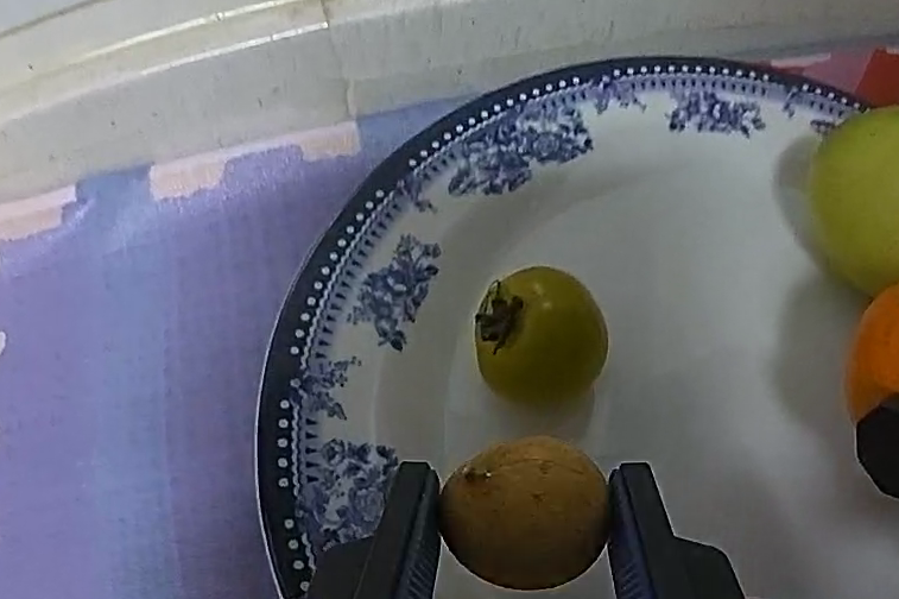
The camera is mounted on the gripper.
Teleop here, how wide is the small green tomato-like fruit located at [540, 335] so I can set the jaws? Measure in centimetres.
Looks like 2.8 cm.
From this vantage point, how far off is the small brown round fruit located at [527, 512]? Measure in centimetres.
Approximately 10.7 cm.
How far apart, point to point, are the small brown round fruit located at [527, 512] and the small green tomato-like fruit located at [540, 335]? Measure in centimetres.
Approximately 4.5 cm.
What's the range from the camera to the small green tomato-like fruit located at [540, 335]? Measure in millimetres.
Roughly 145 mm from the viewpoint.
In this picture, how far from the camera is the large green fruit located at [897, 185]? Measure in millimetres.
About 149 mm.
